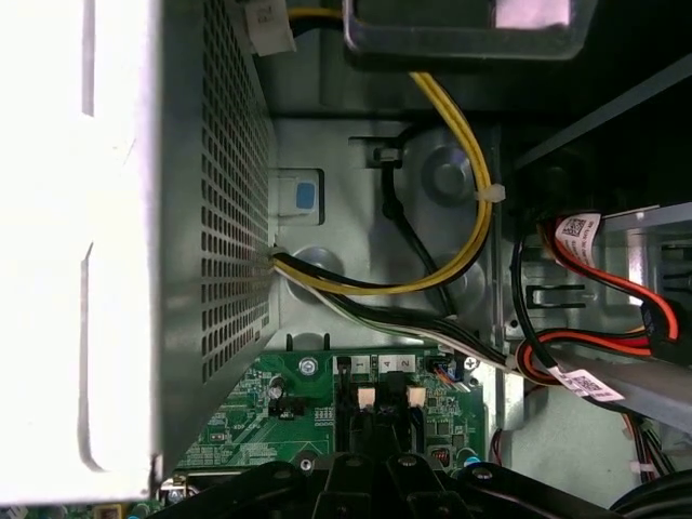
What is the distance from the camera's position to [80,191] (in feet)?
0.154

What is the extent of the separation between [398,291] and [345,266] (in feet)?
0.169

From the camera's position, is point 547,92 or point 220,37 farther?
point 547,92

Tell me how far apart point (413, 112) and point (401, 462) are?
15.0 cm

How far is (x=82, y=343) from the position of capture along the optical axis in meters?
0.047

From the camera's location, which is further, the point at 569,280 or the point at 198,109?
the point at 569,280

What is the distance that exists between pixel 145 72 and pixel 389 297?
164 mm

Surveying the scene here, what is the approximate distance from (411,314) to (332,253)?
0.151ft

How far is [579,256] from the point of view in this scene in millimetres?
140

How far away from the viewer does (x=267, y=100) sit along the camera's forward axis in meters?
0.182

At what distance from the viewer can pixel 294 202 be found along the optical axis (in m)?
0.201

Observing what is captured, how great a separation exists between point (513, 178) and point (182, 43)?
178 millimetres

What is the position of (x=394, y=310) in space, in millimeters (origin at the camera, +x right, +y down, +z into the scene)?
(23, 21, 196)

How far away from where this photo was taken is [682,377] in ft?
0.378

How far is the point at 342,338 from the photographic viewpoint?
19.9cm

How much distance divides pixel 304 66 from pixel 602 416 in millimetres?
217

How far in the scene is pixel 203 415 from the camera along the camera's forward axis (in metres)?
0.067

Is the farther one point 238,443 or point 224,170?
point 238,443

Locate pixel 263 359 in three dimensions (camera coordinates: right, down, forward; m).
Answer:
(-0.036, 0.041, 0.188)

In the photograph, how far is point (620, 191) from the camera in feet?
0.430

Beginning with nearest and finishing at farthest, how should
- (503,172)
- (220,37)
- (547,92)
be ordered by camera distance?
1. (220,37)
2. (547,92)
3. (503,172)

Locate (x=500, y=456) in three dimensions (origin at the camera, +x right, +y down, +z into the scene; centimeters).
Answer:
(7.4, 9.1, 20.2)

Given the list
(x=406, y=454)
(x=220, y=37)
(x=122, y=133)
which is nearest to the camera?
(x=122, y=133)
